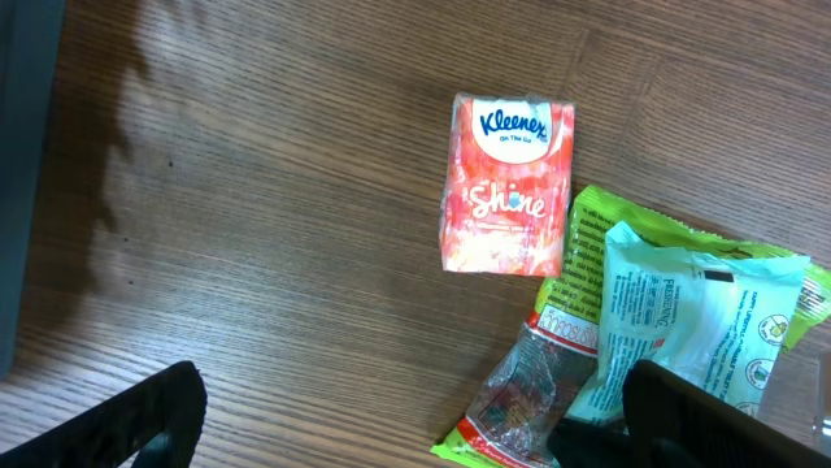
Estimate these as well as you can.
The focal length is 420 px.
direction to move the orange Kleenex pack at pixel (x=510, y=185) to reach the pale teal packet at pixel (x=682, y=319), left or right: right
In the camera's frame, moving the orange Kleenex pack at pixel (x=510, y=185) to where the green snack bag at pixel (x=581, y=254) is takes 41 millimetres right, 30 millimetres down and 30 millimetres forward.
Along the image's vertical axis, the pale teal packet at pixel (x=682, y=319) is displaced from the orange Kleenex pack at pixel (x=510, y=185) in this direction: down.
